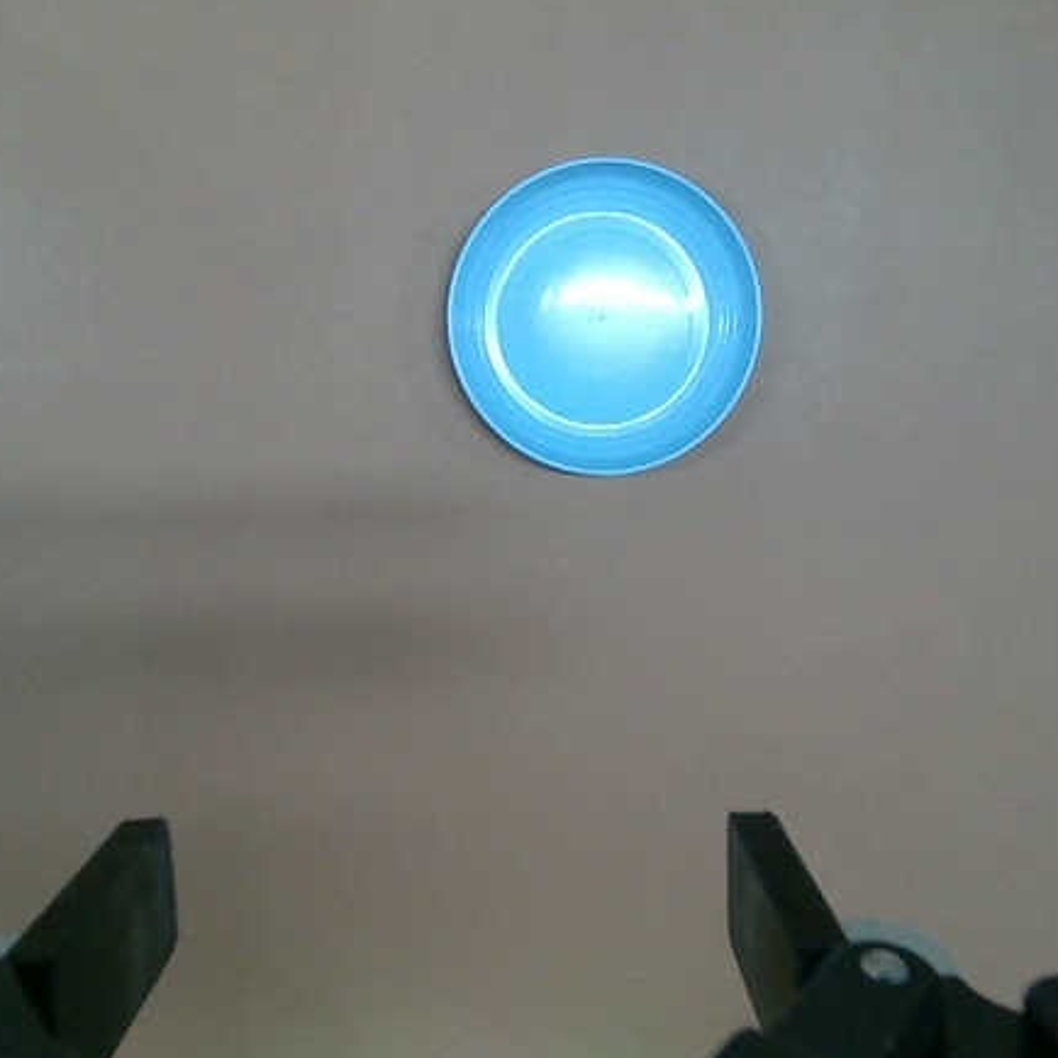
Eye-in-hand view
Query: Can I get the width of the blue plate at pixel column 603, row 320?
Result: 19.8 cm.
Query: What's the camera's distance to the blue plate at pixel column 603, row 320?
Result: 61.2 cm.
